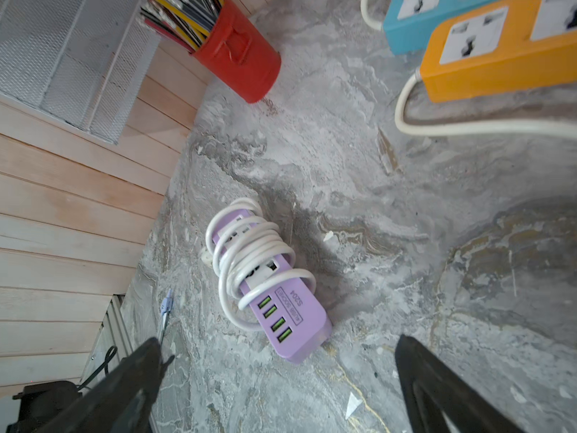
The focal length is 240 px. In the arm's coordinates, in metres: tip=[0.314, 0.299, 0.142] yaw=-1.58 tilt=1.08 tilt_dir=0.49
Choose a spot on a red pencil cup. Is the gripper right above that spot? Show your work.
Red pencil cup: at (237, 55)
Going straight down, the gripper lands at: (396, 343)
Offset right in the picture ≈ -0.131 m
Offset up in the picture ≈ 0.343 m
Picture right, in the arm's axes = (cos(yaw), sin(yaw)) = (cos(-1.58), sin(-1.58)) = (-0.009, -1.000)
Picture up, in the arm's axes = (-sin(yaw), cos(yaw)) = (1.000, -0.009)
Move = offset right * picture right + offset up * picture up = -0.131 * (-0.009, -1.000) + 0.343 * (1.000, -0.009) = (0.344, 0.128) m
Goal = tip + move = (0.314, 0.299) + (0.344, 0.128) = (0.658, 0.427) m
Distance to move = sqrt(0.344^2 + 0.128^2) = 0.367 m
Lined up (within 0.02 m)? 0.367 >= 0.02, so no
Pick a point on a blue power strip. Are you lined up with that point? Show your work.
Blue power strip: at (408, 32)
Going straight down, the gripper lands at: (396, 343)
Offset right in the picture ≈ 0.065 m
Offset up in the picture ≈ 0.238 m
Picture right, in the arm's axes = (cos(yaw), sin(yaw)) = (cos(-1.58), sin(-1.58)) = (-0.009, -1.000)
Picture up, in the arm's axes = (-sin(yaw), cos(yaw)) = (1.000, -0.009)
Move = offset right * picture right + offset up * picture up = 0.065 * (-0.009, -1.000) + 0.238 * (1.000, -0.009) = (0.237, -0.067) m
Goal = tip + move = (0.314, 0.299) + (0.237, -0.067) = (0.551, 0.232) m
Distance to move = sqrt(0.237^2 + (-0.067)^2) = 0.246 m
Lined up (within 0.02 m)? 0.246 >= 0.02, so no
